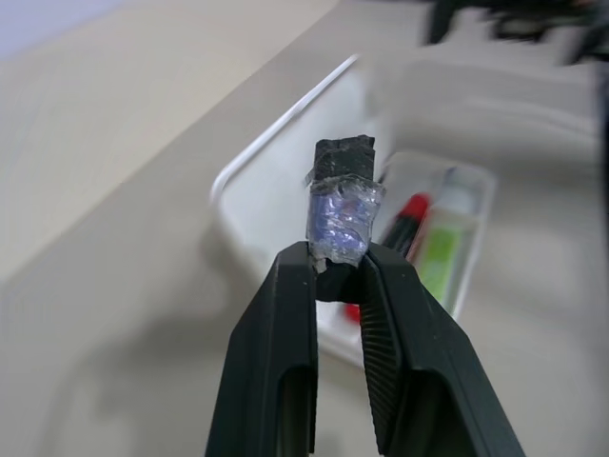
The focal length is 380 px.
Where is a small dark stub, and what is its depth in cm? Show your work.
Pixel: (340, 204)
Edges: (309, 204), (380, 204)
Span in pixels = 380 − 309 = 71 px
True span ≈ 1.8 cm
Depth = focal length × true span ÷ span in pixels = 380 × 1.8 ÷ 71 = 9.6 cm
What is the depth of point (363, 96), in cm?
28.6
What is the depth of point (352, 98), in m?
0.27
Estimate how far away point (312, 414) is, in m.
0.06
